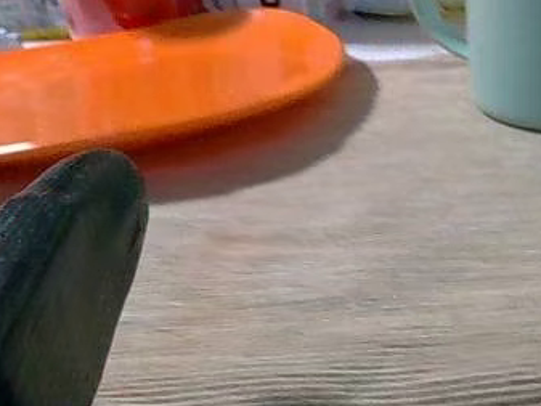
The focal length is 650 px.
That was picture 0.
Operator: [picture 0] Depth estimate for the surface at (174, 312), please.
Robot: 13.3cm
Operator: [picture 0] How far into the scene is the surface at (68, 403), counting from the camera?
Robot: 7.5cm
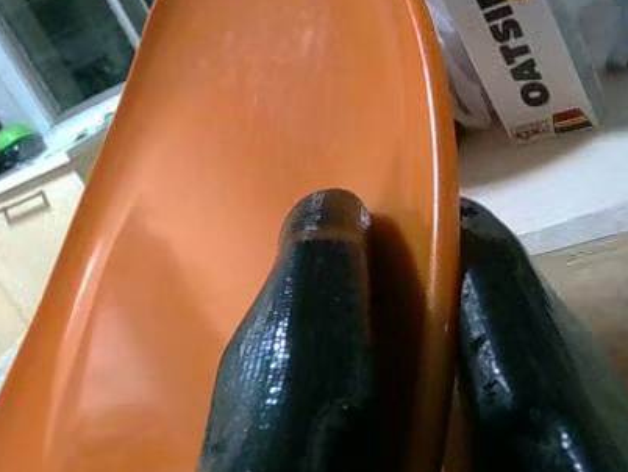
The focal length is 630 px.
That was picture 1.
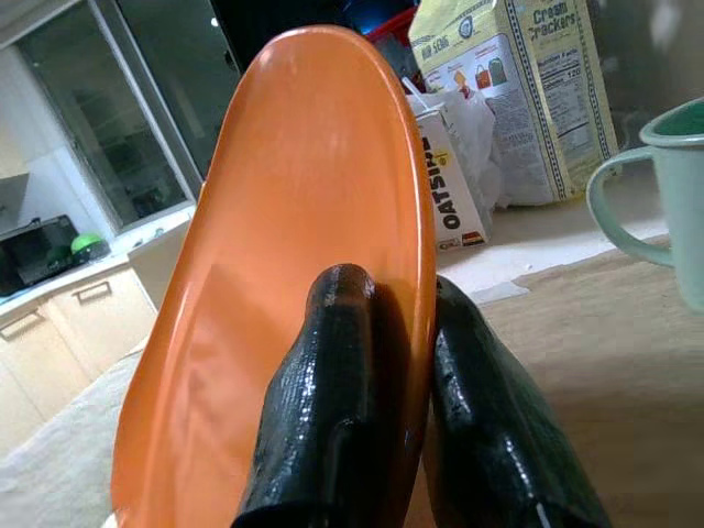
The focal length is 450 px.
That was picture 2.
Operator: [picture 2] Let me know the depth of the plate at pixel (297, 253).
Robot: 15.8cm
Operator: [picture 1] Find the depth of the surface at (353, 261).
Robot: 6.9cm
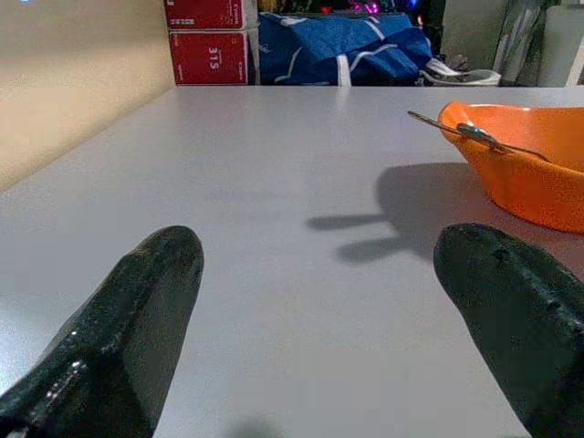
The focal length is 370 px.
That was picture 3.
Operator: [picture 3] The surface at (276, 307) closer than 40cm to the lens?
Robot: yes
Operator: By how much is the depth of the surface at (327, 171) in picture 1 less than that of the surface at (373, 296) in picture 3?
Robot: 6.6cm
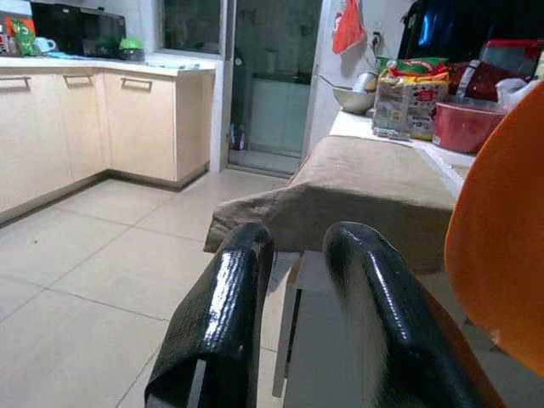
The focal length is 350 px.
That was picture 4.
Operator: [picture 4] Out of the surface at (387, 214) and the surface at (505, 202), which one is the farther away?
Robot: the surface at (387, 214)
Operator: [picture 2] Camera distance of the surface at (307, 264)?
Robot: 15.1cm
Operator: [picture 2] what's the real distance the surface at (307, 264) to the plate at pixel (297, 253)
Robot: 0.9cm
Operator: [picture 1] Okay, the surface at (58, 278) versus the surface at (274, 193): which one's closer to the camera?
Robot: the surface at (274, 193)
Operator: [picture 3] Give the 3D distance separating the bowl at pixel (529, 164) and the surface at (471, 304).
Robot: 17.5cm
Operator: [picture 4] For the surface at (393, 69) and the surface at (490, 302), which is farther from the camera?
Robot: the surface at (393, 69)
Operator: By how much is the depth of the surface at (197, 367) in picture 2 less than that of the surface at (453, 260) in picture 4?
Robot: 5.9cm
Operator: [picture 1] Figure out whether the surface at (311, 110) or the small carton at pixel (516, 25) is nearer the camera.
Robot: the surface at (311, 110)
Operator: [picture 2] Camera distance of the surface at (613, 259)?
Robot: 25.5cm
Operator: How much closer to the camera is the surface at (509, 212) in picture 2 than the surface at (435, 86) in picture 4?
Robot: 32.0cm
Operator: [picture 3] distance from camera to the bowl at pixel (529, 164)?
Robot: 22.0cm
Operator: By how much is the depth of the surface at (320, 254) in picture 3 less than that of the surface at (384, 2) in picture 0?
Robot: 17.6cm
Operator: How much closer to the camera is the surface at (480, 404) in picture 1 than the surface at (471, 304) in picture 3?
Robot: 2.5cm
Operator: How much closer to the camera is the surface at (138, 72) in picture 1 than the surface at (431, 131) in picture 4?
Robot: 49.0cm
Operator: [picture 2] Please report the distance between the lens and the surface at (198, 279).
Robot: 25.8cm
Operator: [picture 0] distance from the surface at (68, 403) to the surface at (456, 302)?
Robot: 7.5cm
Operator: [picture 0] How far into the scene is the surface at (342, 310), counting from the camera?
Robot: 12.6cm
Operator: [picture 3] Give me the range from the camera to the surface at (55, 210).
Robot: 28.5cm
